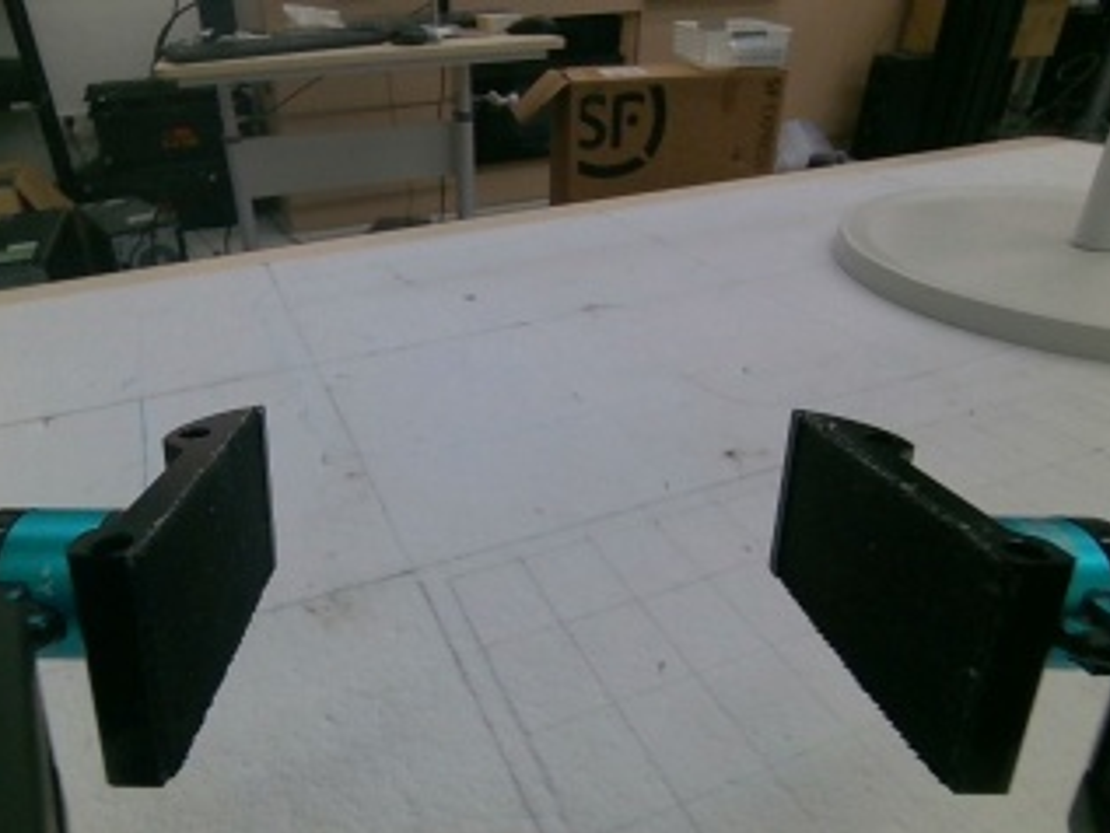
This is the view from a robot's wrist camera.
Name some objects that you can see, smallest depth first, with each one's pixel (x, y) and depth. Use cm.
1. black keyboard: [302, 40], 156.7 cm
2. white plastic basket: [740, 40], 170.7 cm
3. brown cardboard box: [618, 131], 176.9 cm
4. white desk: [257, 169], 183.7 cm

